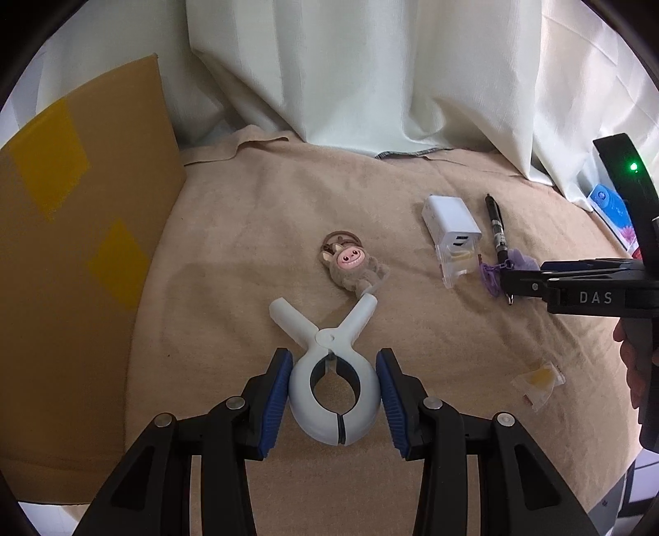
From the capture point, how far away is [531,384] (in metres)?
0.134

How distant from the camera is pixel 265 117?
240 millimetres

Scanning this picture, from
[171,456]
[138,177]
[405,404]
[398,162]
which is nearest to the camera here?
[171,456]

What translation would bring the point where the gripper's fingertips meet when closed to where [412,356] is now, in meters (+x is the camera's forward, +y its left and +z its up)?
(0.019, -0.051, -0.011)

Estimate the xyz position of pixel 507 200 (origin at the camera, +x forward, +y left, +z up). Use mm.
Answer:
(235, -208, 99)

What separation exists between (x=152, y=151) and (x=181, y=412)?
0.701 feet

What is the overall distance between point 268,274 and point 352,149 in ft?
0.578

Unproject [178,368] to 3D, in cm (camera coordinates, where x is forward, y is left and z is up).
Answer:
(13.9, 10.0, -5.5)

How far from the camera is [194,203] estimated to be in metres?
0.216

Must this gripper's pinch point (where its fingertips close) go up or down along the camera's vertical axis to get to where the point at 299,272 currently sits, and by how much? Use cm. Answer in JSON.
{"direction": "up", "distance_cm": 4.3}

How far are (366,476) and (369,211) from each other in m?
0.196

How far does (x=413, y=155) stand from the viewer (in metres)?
0.263

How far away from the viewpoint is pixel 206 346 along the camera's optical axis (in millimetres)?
148

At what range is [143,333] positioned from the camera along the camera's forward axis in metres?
0.148

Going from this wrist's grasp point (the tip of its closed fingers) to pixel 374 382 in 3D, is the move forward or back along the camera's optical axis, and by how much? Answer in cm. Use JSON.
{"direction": "back", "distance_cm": 3.3}

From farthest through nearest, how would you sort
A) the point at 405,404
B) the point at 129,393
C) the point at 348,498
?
the point at 129,393 → the point at 348,498 → the point at 405,404

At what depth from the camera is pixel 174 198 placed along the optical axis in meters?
0.218

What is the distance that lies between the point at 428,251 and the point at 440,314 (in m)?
0.054

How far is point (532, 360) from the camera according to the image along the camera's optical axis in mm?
145

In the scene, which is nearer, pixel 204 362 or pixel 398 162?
pixel 204 362

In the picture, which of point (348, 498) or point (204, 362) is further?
point (204, 362)

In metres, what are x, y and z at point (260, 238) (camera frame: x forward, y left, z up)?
(0.193, 0.056, 0.037)

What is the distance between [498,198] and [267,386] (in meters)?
0.296

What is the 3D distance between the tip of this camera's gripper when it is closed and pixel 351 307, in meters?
0.044

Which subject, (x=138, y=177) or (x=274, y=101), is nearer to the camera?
(x=138, y=177)

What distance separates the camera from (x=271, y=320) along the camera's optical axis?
0.159 m

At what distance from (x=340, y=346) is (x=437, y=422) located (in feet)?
0.205
